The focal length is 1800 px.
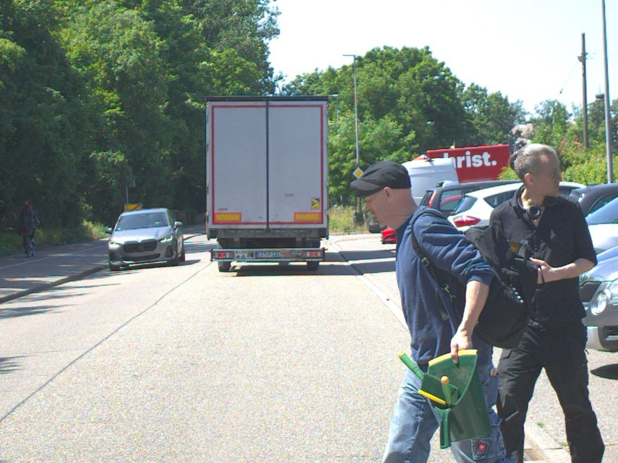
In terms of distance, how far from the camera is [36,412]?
1345 centimetres

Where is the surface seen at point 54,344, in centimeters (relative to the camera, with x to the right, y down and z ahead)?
(-288, 127, 2027)

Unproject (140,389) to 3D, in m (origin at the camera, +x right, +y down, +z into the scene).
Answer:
(-1.41, 1.32, 15.05)

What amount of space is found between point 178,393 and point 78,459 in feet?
12.0

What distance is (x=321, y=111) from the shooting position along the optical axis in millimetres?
37242

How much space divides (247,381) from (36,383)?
1.86 meters

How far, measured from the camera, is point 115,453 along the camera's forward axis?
1122 cm

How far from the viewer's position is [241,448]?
11.5m

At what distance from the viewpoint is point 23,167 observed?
2568 inches

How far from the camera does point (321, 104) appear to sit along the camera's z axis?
3734 centimetres

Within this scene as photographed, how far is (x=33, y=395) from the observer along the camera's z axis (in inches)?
579

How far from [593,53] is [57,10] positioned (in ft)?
75.7

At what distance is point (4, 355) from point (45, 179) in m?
51.7

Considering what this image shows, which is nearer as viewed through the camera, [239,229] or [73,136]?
[239,229]

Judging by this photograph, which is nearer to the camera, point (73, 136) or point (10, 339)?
point (10, 339)

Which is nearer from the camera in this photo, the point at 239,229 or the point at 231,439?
the point at 231,439

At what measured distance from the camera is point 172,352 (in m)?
18.3

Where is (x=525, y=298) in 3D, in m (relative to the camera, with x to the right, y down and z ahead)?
(0.86, 0.26, 7.19)

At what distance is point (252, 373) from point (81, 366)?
1873mm

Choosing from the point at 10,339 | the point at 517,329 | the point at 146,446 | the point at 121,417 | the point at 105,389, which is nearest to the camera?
the point at 517,329

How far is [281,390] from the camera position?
14.9m

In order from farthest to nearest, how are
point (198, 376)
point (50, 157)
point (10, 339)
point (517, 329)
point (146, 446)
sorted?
point (50, 157) > point (10, 339) > point (198, 376) > point (146, 446) > point (517, 329)

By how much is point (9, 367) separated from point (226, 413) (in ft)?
16.2
